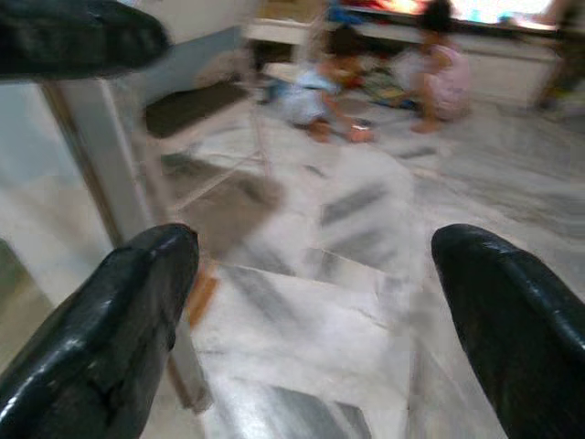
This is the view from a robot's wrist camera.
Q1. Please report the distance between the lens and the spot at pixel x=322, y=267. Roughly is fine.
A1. about 112 cm

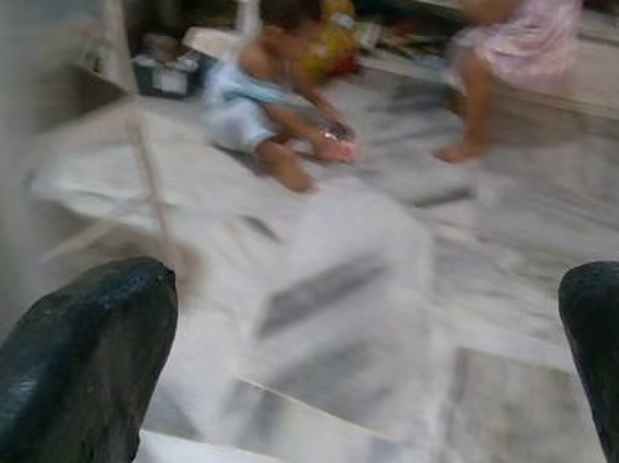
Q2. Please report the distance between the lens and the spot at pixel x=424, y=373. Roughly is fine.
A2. about 110 cm

